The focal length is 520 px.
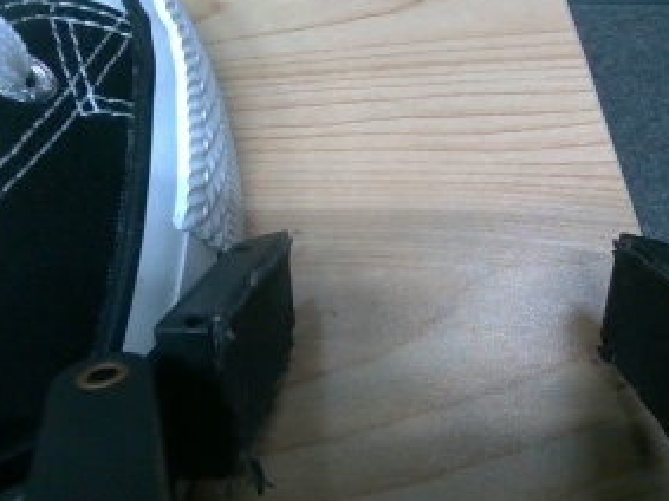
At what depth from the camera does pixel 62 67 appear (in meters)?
0.09

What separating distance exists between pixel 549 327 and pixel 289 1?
12.4 centimetres

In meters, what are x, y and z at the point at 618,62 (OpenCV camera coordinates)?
(0.541, -0.360, 0.916)

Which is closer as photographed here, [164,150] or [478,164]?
[164,150]

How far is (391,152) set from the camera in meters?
0.13

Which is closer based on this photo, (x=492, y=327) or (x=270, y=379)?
(x=270, y=379)

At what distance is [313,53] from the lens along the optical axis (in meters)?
0.15

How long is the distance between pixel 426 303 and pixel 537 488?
0.133 ft

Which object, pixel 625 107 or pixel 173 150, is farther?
pixel 625 107

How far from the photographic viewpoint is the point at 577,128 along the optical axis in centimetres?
12.6

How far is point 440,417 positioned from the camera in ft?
0.32

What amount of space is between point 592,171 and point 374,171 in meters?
0.05

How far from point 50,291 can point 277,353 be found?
3.2 cm

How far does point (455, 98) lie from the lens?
0.443ft

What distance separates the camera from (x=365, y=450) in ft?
0.31

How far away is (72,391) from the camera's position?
6.1cm

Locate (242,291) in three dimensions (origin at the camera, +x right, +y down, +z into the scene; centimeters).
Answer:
(-1.2, 0.6, 7.3)
